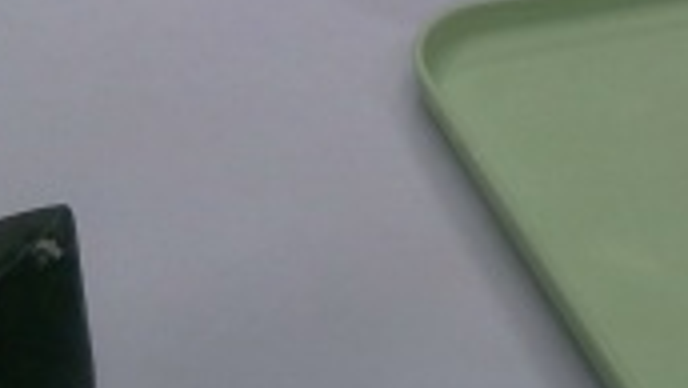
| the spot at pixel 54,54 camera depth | 28.0 cm |
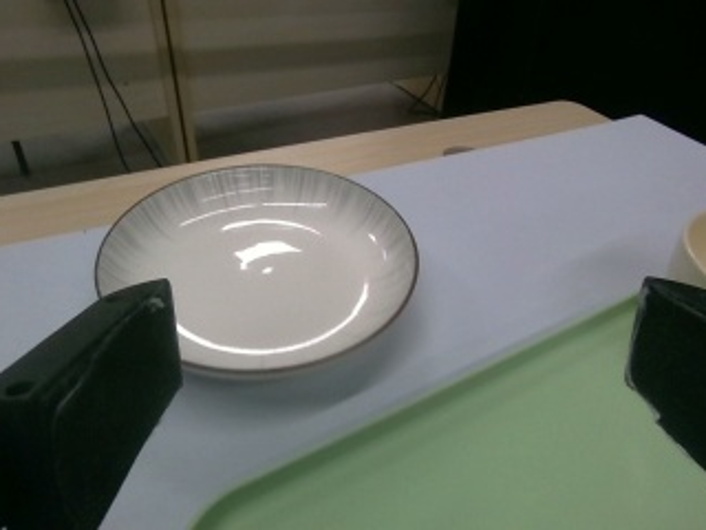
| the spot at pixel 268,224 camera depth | 33.4 cm |
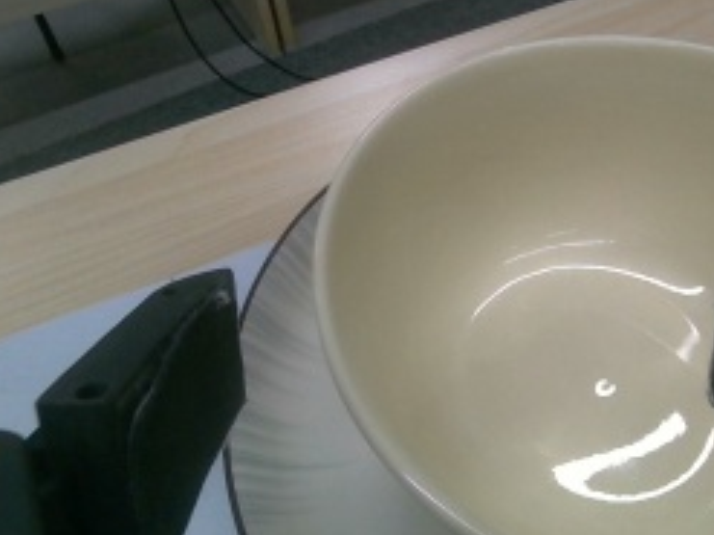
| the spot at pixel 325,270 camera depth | 11.5 cm |
